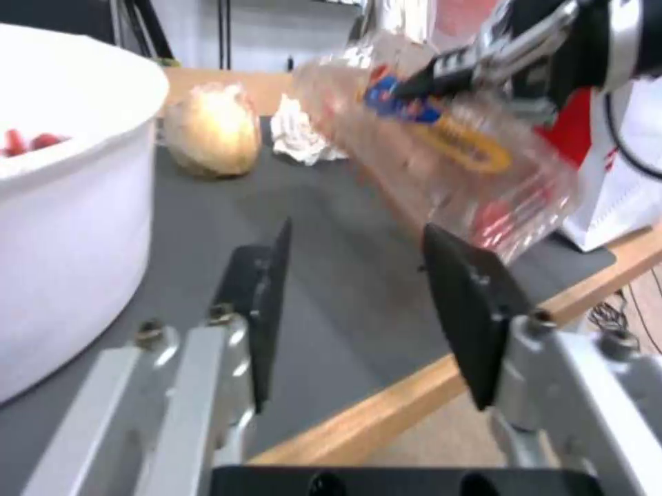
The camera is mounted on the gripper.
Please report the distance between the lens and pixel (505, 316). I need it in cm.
8.0

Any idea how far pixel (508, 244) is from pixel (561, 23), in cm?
9.7

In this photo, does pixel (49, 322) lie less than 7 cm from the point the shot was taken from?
No.

